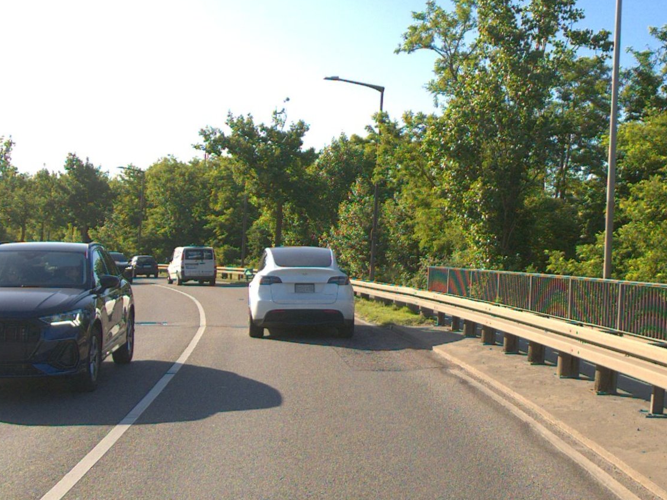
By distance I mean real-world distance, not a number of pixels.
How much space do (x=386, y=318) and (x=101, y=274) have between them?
8.85 meters

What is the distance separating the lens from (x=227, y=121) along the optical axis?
48.4m

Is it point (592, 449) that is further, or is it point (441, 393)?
point (441, 393)

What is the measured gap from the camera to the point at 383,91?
4232cm

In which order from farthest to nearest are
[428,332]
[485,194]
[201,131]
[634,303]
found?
[201,131], [485,194], [428,332], [634,303]

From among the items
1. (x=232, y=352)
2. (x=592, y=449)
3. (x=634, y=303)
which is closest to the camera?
(x=592, y=449)

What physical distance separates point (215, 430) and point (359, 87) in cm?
3498

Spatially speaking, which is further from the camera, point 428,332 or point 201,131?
point 201,131

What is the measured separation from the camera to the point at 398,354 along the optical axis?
1439 centimetres

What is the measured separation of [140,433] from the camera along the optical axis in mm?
8040

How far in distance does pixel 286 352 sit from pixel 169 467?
7.89 metres

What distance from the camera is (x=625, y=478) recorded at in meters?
6.31

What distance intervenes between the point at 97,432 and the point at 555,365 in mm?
6185

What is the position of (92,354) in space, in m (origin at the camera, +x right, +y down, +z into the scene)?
(-2.67, 1.11, 10.75)

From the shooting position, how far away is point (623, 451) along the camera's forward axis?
22.8ft

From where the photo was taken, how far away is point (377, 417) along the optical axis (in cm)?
875

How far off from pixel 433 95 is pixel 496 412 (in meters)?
28.9

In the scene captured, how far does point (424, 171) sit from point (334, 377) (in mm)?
20679

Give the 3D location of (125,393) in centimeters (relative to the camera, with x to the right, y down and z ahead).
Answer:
(-222, 146, 1035)

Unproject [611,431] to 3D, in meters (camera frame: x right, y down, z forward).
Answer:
(2.22, 1.38, 7.57)

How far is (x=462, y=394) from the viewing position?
10.1 m

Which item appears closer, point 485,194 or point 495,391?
point 495,391

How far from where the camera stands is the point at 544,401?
9.17 m
